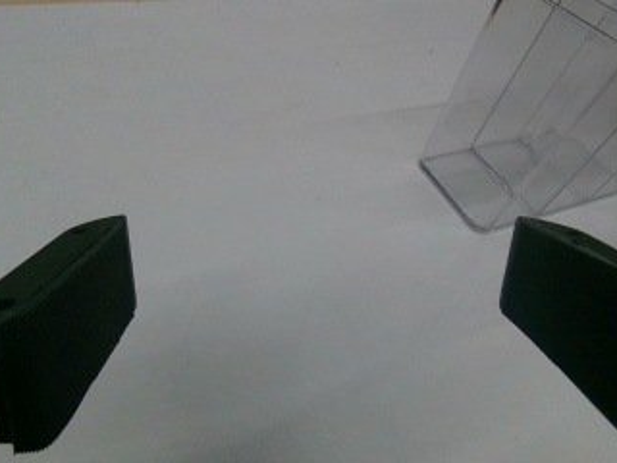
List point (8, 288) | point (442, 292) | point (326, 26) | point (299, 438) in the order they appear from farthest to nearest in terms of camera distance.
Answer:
point (326, 26), point (442, 292), point (299, 438), point (8, 288)

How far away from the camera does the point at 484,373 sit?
17.1cm

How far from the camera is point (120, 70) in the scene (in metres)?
0.256

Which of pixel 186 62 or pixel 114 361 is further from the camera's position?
pixel 186 62

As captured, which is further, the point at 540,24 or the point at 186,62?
the point at 186,62

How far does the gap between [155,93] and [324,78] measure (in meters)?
0.114

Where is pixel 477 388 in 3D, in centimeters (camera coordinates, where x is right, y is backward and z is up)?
(6.6, -16.6, -6.2)

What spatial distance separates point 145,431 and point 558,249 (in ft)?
0.427

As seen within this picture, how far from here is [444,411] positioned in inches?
6.20

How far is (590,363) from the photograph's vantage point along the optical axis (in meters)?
0.082

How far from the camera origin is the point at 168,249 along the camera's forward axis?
180 mm

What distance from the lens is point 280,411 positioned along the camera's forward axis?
0.147 m

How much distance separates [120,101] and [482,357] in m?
0.230

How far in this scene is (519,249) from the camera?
0.097 metres

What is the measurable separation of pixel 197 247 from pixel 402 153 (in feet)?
0.447

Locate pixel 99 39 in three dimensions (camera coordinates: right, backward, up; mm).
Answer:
(-141, -274, 129)

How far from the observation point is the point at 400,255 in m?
0.201
